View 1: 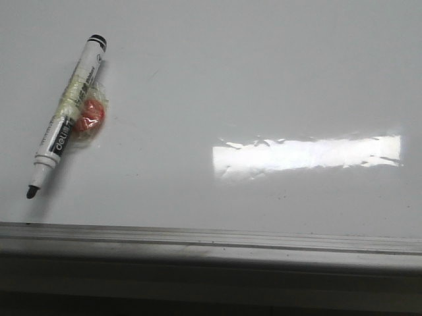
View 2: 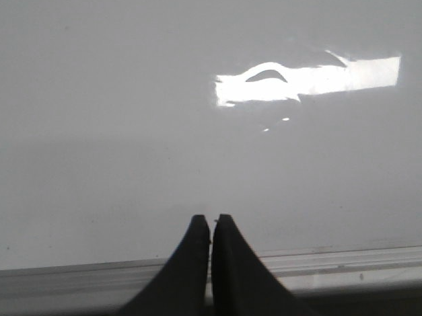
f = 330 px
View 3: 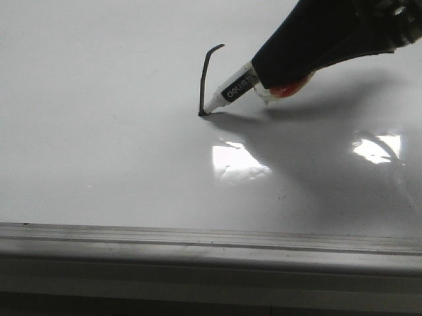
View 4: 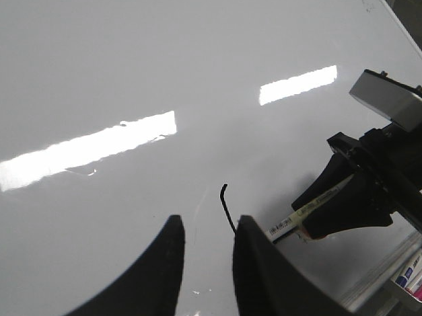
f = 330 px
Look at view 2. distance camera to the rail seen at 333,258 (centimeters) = 15
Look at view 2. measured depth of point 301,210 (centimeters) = 16
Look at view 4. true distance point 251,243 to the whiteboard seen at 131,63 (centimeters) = 29
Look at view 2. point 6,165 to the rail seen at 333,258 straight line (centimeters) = 16
